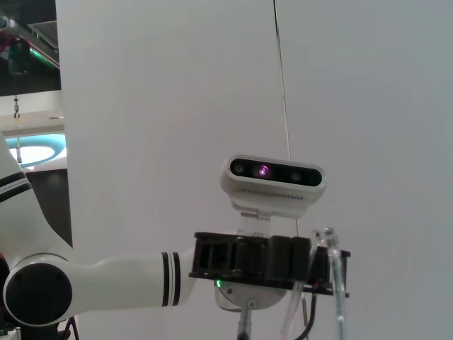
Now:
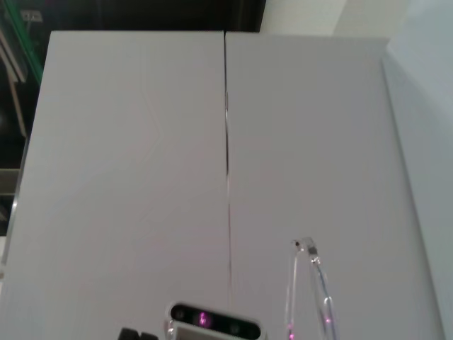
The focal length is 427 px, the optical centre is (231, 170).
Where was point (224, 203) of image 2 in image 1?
[270, 36]
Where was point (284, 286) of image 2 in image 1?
[341, 120]
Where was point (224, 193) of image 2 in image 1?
[270, 23]
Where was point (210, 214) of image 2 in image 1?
[256, 50]
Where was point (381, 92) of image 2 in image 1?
out of view
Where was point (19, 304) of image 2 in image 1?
[84, 158]
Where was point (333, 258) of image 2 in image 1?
[397, 84]
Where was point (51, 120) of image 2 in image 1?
out of view
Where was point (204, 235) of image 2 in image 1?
[252, 75]
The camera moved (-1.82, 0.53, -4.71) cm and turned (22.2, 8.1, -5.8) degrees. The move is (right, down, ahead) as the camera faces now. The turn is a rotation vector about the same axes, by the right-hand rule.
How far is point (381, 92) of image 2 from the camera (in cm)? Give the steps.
In image 1: out of view, so can't triangulate
Depth by eye ~ 91.3 cm
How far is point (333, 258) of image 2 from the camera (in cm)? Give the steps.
In image 1: (397, 84)
Lens distortion: small
Without the rotation = (397, 84) rotated by (-22.2, -8.1, 5.8) degrees = (330, 265)
Shift in y = 265 - 258 = 7 px, too small to triangulate
Depth by eye ~ 80.1 cm
